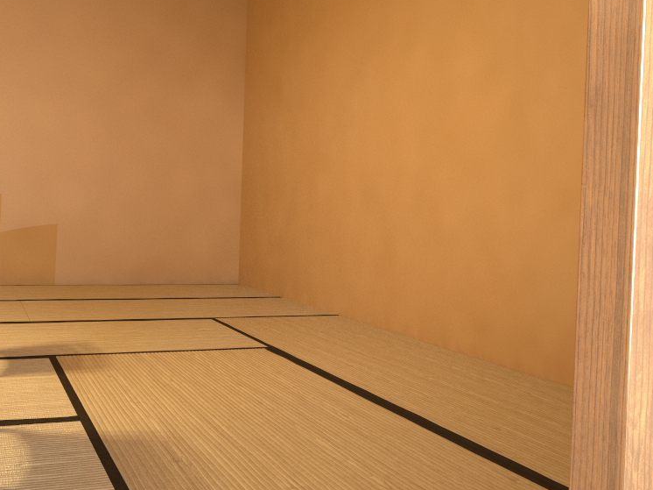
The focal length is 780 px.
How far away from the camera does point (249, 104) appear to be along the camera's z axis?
21.0 ft

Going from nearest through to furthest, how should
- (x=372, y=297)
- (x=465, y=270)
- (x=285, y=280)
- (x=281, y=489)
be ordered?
(x=281, y=489)
(x=465, y=270)
(x=372, y=297)
(x=285, y=280)

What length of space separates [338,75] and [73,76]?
230cm

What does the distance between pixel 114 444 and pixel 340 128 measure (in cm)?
314

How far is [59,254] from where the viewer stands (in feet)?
19.5

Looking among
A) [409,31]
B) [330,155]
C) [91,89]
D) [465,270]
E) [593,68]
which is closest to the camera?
[593,68]

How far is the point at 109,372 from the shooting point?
114 inches

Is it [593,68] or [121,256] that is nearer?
[593,68]

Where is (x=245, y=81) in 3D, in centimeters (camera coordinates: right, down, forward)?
(-68, -138, 649)

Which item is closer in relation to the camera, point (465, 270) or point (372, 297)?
point (465, 270)

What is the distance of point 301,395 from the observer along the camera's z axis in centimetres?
267

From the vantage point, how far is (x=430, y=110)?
3.91 meters

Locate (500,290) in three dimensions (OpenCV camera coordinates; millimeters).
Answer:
(748, 196, 3397)

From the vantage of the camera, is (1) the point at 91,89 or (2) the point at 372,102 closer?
(2) the point at 372,102

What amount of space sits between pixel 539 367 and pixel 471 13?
5.35 feet

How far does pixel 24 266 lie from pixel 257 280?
1791 millimetres

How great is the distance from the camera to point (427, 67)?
394cm

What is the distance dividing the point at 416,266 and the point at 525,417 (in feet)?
5.18

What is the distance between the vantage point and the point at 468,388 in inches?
114

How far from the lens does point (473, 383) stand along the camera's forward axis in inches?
118

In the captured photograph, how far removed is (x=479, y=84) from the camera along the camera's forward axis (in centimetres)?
355

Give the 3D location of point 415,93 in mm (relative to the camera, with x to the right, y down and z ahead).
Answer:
(460, -786, 4040)

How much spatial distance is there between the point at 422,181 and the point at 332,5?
1636mm
